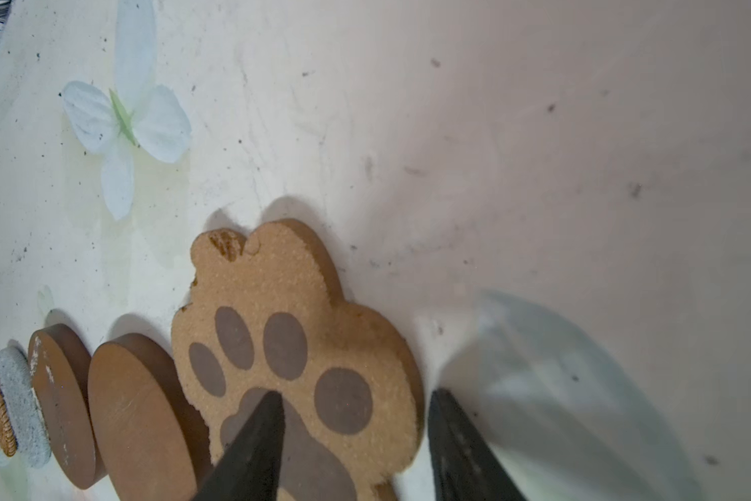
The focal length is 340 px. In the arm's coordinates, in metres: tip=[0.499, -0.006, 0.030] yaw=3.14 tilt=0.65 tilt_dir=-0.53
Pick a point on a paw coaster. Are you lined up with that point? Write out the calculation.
Paw coaster: pixel (300, 346)
Going straight down, the gripper lands at: (367, 393)
Gap right in the image ≈ -0.025 m
Gap up in the image ≈ 0.007 m
Image right, in the arm's axes = (cos(yaw), sin(yaw)) = (cos(3.14), sin(3.14)) = (-1.000, 0.002)
Image up, in the arm's axes = (-sin(yaw), cos(yaw)) = (-0.002, -1.000)
Move = gap right * image right + gap up * image up = -0.025 * (-1.000, 0.002) + 0.007 * (-0.002, -1.000) = (0.025, -0.007) m
Goal = tip + move = (0.499, -0.006) + (0.025, -0.007) = (0.524, -0.013) m
Length of the move = sqrt(0.025^2 + (-0.007)^2) = 0.026 m
Lined up (within 0.02 m)? 0.026 >= 0.02, so no
